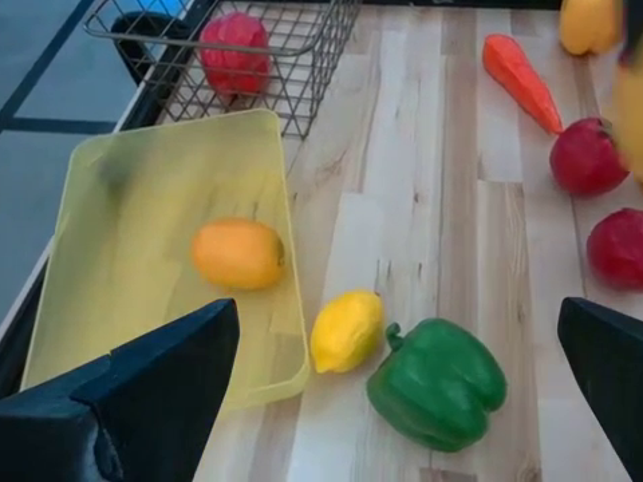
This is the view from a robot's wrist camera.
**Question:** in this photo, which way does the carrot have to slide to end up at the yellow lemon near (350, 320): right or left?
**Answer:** left

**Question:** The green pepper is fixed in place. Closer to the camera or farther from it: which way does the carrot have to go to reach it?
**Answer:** closer

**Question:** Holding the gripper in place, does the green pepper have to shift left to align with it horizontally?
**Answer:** yes

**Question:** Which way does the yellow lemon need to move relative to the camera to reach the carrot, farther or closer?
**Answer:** farther

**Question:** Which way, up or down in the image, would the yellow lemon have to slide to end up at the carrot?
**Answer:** up

